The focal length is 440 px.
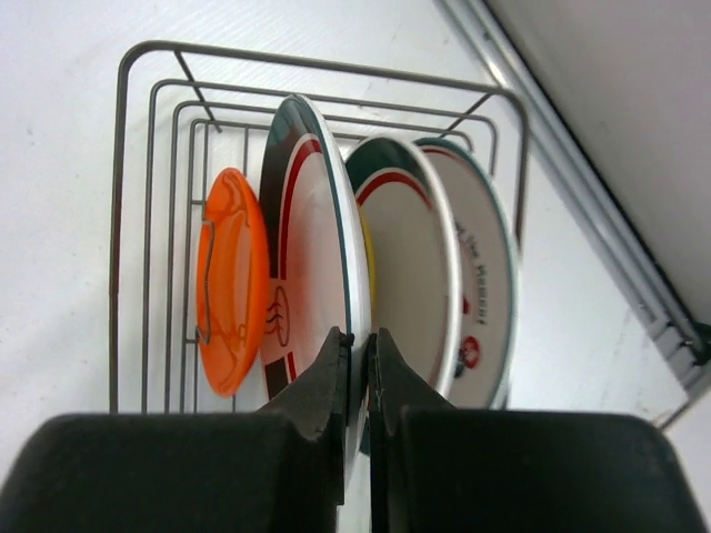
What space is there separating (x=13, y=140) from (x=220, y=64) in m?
0.165

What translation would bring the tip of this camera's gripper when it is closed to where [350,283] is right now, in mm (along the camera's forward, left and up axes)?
(-15, 1, 19)

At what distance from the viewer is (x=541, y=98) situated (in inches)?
17.15

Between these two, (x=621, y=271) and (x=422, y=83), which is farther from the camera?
(x=621, y=271)

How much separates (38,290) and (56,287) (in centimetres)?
1.3

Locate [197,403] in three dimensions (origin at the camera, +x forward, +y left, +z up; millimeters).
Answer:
(367, 138, -113)

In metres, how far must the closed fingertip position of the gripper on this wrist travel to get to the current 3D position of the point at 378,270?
0.114

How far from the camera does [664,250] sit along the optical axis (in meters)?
0.470

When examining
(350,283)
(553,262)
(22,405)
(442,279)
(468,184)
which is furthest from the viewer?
(553,262)

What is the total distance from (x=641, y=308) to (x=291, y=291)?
1.328 ft

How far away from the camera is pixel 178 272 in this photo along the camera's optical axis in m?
0.356

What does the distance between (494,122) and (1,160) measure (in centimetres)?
40.3

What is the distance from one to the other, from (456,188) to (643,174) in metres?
0.291

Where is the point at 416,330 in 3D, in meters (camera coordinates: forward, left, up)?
(0.222, -0.028, -0.031)

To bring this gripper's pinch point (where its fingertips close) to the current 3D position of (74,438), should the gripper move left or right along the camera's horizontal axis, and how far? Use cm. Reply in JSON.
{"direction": "left", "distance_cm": 2.0}

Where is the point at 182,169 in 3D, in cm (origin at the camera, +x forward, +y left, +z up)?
(35.1, 14.4, 8.1)

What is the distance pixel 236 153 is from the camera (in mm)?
357

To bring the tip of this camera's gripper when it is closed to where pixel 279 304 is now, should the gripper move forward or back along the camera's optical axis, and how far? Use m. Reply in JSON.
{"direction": "forward", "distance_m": 0.108}

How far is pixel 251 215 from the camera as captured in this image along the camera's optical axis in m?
0.250

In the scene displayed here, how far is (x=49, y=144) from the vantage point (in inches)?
13.03

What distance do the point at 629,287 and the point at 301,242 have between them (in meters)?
0.399

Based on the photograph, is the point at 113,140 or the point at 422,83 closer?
the point at 113,140

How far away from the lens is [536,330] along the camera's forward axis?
421 millimetres

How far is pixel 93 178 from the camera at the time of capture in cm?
33.9

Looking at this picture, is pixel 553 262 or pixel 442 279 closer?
pixel 442 279

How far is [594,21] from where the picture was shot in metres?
0.350

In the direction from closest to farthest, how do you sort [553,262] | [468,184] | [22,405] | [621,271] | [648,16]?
1. [468,184]
2. [648,16]
3. [22,405]
4. [553,262]
5. [621,271]
